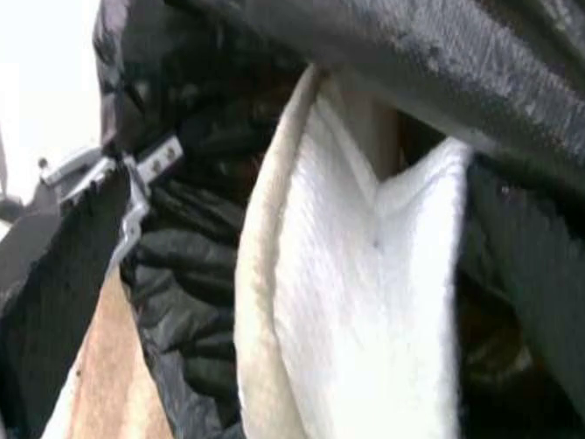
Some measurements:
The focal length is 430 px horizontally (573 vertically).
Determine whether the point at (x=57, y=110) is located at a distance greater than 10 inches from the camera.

yes

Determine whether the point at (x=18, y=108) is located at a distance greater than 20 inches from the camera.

yes

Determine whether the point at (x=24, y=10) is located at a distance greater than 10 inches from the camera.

yes

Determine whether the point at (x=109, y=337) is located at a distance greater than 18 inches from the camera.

yes

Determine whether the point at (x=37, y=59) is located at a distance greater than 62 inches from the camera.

no

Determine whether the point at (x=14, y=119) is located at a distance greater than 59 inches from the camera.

no

